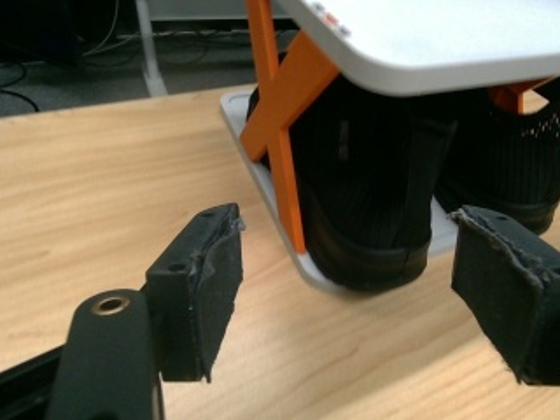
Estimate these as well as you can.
closer one? the surface at (x=401, y=233) / the surface at (x=265, y=268) The surface at (x=401, y=233)
Depth reading at the surface at (x=370, y=398)? Roughly is fine. 26 centimeters
Tell me how far it is between the surface at (x=441, y=238) and the surface at (x=251, y=224). Roughly is fine. 18 centimeters
Work out how far the surface at (x=441, y=238) is from the camera's viewpoint. Roughly is fine. 34 centimeters
What distance is the surface at (x=251, y=224) from the camera at? Roughly is fine. 36 centimeters
